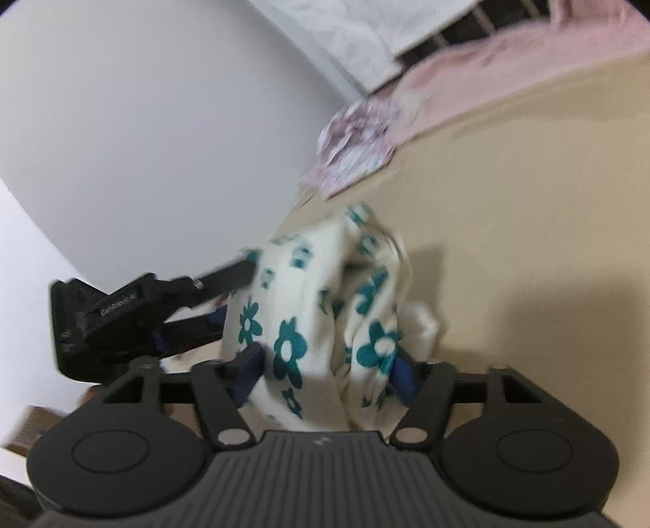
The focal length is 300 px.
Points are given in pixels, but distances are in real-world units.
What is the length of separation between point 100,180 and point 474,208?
0.62 metres

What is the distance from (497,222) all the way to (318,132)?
702 mm

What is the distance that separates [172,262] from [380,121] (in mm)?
483

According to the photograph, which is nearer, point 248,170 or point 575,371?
point 575,371

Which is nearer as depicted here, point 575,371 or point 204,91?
point 575,371

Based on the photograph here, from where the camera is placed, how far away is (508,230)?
0.690 feet

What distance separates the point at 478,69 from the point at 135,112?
74.0 centimetres

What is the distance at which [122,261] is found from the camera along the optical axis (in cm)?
47.6

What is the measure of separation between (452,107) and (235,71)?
56.8cm

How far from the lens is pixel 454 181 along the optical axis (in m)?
0.32

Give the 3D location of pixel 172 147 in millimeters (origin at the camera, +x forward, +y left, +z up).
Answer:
(548, 326, 276)

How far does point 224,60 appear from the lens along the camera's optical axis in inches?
24.88

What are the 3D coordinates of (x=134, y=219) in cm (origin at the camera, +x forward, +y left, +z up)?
(49.4, 36.7, 10.9)

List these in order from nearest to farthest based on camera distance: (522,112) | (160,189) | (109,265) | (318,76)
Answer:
(522,112), (109,265), (160,189), (318,76)

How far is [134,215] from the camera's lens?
0.49 meters

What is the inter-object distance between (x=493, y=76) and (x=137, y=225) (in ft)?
2.42

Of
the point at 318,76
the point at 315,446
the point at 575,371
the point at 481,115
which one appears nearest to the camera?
the point at 315,446

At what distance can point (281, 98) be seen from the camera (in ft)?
2.41

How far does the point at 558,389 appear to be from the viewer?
0.11 metres

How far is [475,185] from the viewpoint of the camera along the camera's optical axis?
282 millimetres

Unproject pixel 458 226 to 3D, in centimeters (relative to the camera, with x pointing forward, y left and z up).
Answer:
(26.1, -12.3, 4.7)

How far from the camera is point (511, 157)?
10.43 inches
